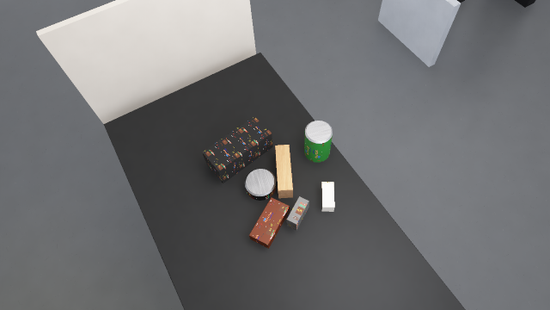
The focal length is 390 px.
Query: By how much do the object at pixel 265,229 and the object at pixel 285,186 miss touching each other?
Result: 1.7 centimetres
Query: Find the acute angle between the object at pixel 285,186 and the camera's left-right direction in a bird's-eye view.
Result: 87°
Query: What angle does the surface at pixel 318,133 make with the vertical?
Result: 90°
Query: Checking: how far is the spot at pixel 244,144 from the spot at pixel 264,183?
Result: 12.1 centimetres
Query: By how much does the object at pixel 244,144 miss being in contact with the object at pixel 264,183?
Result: 3.5 centimetres
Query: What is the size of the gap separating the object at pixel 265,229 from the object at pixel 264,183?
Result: 1.2 centimetres
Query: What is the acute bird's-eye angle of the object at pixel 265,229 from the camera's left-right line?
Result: 62°
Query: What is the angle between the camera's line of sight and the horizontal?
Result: 60°
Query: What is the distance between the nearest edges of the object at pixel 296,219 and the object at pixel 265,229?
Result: 1.3 centimetres
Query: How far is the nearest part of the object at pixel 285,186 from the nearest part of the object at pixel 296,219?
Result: 2.4 centimetres
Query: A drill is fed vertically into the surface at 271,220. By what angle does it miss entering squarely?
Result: 0°
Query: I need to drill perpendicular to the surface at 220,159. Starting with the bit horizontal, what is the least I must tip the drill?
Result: 90°
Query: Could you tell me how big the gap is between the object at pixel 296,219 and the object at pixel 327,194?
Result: 3.5 centimetres
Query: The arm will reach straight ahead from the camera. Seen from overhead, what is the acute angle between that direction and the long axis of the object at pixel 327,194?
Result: 7°
